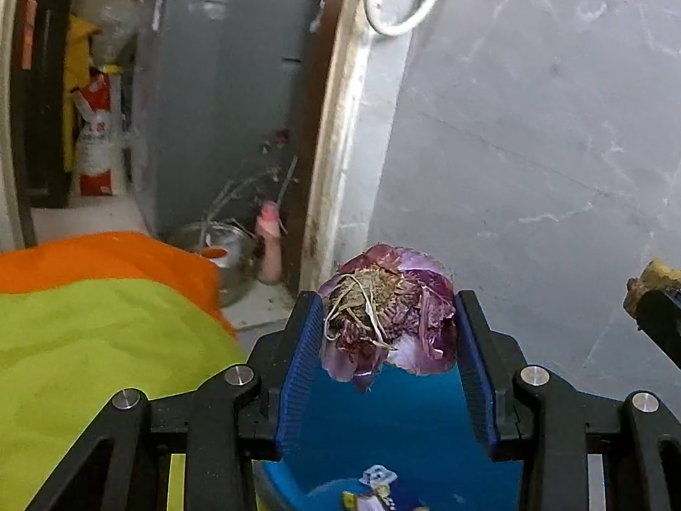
> Does the purple onion scrap at pixel (391, 321) measure less than 1.9 inches from side to side?
yes
> What's the depth to the blue bin at pixel (400, 491)?
16.8 inches
> Compute the depth of the small brown root scrap at pixel (657, 276) in camera coordinates.
5.1 inches
> Calculate the distance from the purple onion scrap at pixel (391, 321) to the blue bin at pixel (400, 491).
19.3 inches
